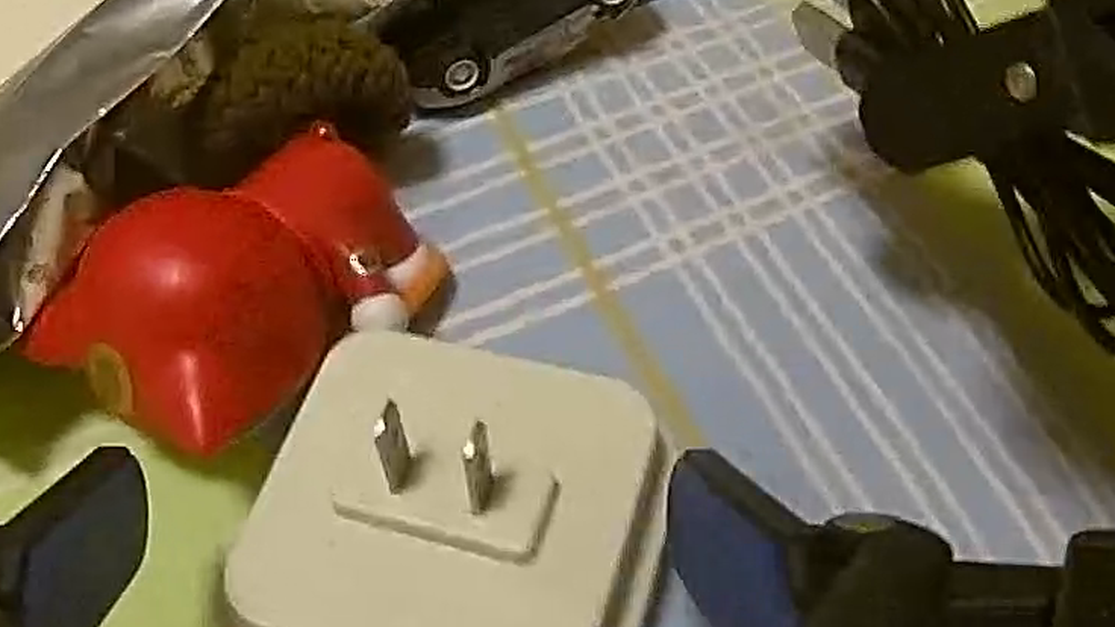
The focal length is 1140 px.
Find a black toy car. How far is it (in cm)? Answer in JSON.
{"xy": [512, 11], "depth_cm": 25.2}
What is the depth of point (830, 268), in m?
0.217
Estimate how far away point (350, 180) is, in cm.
20.9
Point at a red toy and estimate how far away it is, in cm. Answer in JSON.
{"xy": [200, 311], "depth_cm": 18.3}
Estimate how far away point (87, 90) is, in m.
0.209
